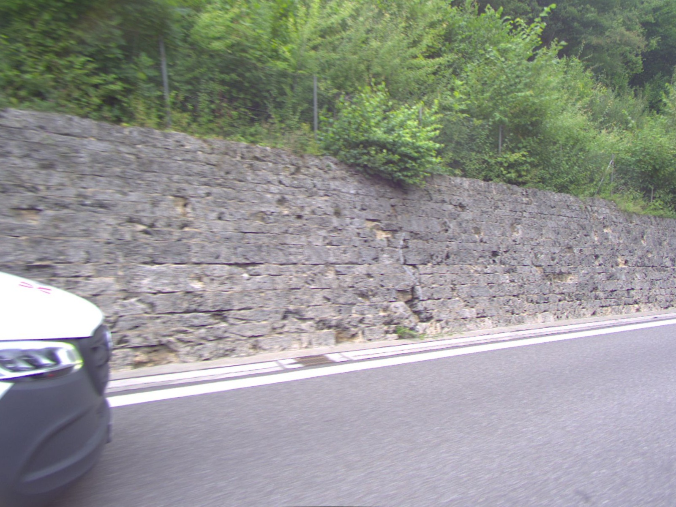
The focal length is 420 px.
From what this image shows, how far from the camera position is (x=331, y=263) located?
692cm

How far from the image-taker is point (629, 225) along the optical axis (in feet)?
41.6

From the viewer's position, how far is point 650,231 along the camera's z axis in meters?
13.5

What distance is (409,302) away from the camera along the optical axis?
7.75 metres

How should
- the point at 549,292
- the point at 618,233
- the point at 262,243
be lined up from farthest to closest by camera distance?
1. the point at 618,233
2. the point at 549,292
3. the point at 262,243

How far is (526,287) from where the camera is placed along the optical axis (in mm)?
9397

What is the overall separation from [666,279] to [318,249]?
12.3 metres

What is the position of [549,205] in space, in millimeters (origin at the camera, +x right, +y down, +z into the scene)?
(5440, -1193, 10792)

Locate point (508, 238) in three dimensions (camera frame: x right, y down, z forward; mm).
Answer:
(3868, -328, 9495)

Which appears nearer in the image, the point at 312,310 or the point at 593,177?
the point at 312,310

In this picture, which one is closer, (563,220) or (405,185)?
(405,185)

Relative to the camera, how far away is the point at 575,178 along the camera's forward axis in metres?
12.1

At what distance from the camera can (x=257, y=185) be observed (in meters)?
6.54

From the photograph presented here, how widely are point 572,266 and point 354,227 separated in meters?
6.54

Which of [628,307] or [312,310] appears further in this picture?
[628,307]

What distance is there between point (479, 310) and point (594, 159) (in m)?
8.11

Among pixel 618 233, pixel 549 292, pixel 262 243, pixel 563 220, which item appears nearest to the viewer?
pixel 262 243

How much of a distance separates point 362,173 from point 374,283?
6.52 feet

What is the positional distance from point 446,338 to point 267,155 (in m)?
4.31

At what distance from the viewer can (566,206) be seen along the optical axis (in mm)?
11179

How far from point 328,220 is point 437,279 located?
8.31 ft

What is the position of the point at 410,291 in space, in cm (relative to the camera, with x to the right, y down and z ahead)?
(134, 68, 777)

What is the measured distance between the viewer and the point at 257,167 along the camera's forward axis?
21.7 feet
